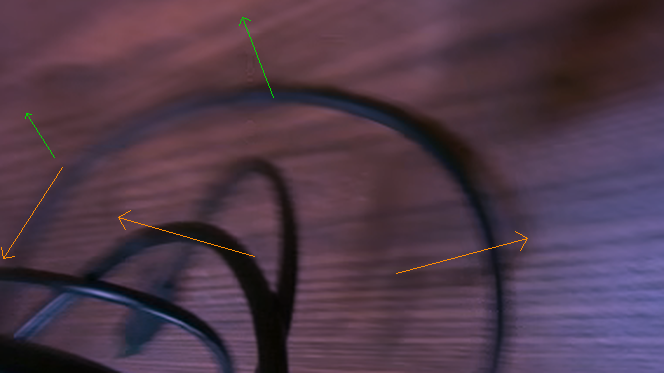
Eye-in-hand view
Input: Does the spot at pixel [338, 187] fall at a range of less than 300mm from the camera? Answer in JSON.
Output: {"result": true}
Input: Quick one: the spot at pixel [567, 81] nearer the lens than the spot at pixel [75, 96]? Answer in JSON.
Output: {"result": true}
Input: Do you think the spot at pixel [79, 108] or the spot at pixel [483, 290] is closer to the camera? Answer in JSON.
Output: {"result": "spot at pixel [483, 290]"}
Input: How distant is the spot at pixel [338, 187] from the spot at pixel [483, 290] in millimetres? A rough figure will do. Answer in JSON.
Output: {"result_mm": 45}
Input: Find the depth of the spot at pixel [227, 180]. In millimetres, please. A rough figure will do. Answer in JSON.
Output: {"result_mm": 165}
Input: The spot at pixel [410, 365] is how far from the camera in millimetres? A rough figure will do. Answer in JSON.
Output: {"result_mm": 165}
